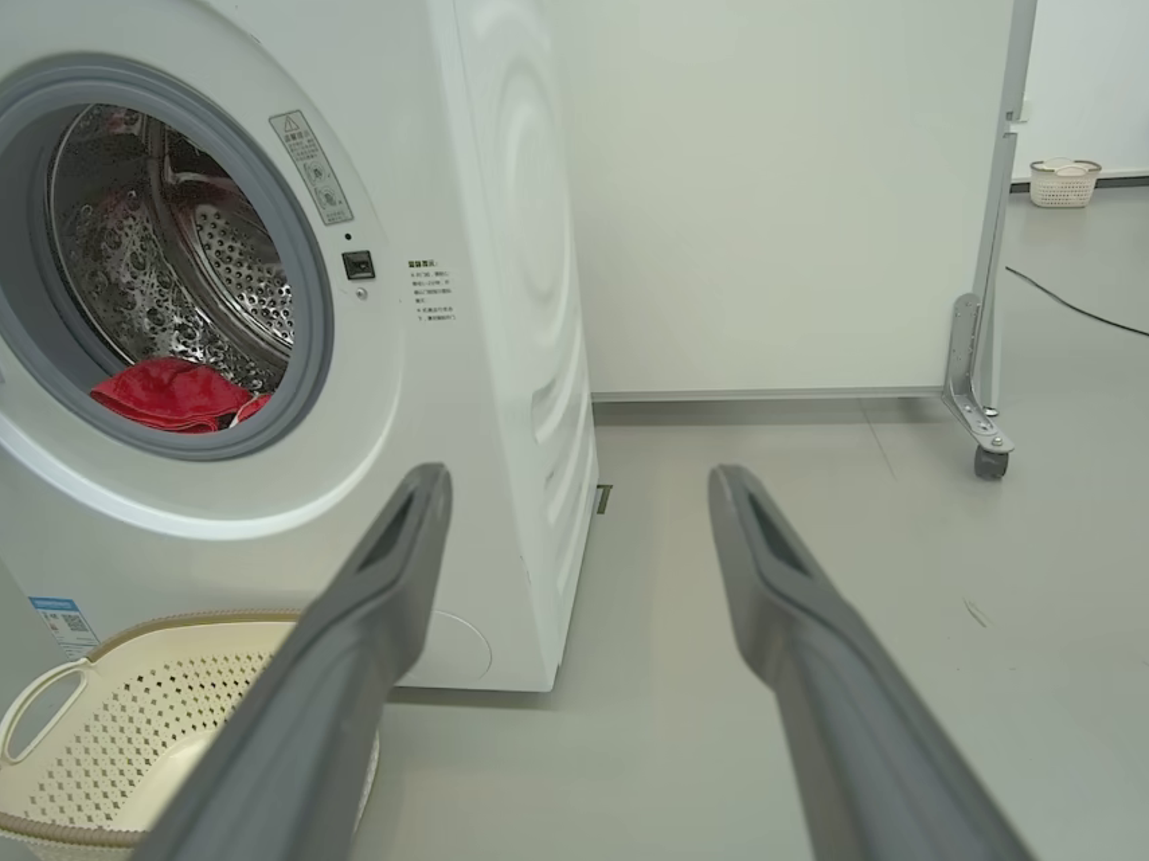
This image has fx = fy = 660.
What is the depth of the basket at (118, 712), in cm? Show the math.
True size ~ 24.1 cm
Endpoints: (25, 844), (188, 615)
Size in pixels = sqrt((188 - 25)**2 + (844 - 615)**2) = 281 px
Depth = focal length * true size / size in pixels = 660 * 24.1 / 281 = 56.6 cm
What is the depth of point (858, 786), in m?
0.062
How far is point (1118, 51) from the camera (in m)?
2.554
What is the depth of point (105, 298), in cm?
66.1
